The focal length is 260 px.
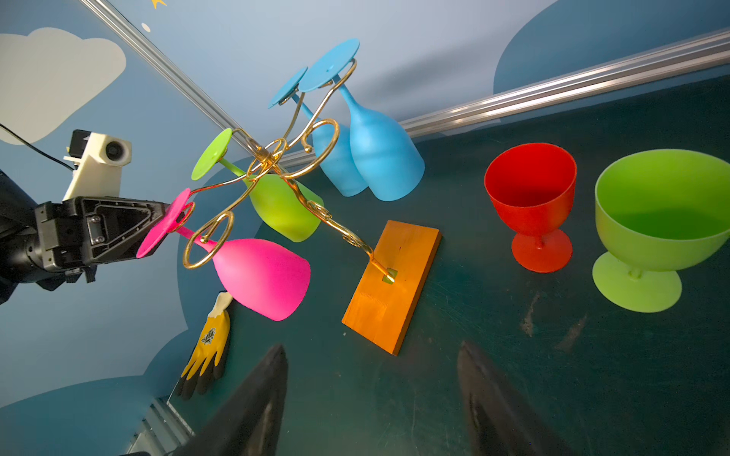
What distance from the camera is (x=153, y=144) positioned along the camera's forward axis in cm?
73.2

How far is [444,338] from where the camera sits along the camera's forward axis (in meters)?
0.39

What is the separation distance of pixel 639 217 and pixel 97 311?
3.399 ft

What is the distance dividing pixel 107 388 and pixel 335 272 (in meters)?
0.65

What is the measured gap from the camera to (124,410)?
666 mm

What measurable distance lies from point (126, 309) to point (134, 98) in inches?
20.92

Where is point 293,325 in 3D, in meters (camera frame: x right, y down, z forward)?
(-0.161, 0.232, 0.569)

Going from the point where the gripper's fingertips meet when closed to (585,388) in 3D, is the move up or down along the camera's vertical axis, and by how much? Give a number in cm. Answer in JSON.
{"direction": "down", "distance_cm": 13.2}

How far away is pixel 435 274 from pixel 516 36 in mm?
395

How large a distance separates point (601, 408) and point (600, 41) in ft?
1.54

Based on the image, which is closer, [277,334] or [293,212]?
[293,212]

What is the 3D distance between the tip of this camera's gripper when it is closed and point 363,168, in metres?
0.26

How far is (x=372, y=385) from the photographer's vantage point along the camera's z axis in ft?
1.35

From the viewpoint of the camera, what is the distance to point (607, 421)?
0.875ft

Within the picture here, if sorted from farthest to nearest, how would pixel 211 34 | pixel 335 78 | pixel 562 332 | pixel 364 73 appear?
pixel 211 34, pixel 364 73, pixel 562 332, pixel 335 78

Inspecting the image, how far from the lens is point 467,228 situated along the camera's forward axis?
18.39 inches

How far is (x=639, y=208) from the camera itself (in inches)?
9.91

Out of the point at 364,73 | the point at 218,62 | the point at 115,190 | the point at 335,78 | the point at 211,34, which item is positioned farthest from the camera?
the point at 218,62

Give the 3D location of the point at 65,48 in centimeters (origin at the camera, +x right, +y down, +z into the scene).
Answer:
(-71.3, -36.3, 60.3)

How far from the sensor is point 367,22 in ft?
1.58

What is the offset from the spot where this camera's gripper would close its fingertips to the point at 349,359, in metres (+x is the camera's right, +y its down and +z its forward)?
(-0.030, 0.192, 0.361)

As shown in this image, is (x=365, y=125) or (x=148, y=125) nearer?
(x=365, y=125)

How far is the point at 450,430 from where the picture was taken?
33.0 cm

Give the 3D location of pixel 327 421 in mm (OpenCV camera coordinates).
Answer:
(-64, 318, 419)

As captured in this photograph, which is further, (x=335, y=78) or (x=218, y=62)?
(x=218, y=62)

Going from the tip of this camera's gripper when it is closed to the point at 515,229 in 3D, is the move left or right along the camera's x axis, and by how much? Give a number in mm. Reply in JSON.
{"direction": "right", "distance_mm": 180}

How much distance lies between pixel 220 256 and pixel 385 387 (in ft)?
1.00
